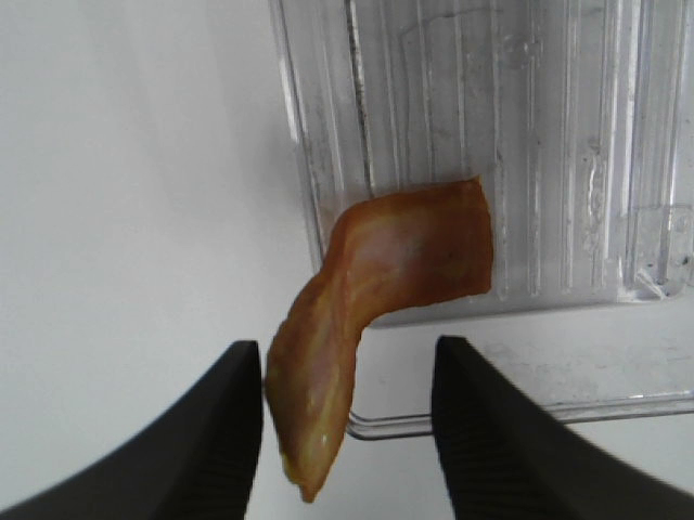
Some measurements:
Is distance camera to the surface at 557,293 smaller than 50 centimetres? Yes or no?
Yes.
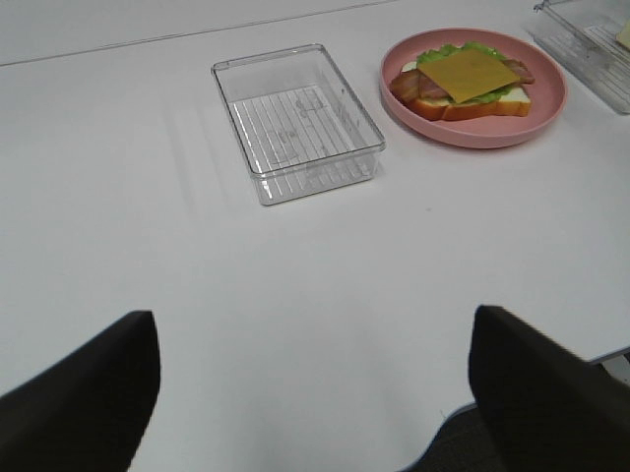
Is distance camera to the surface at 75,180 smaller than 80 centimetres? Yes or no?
Yes.
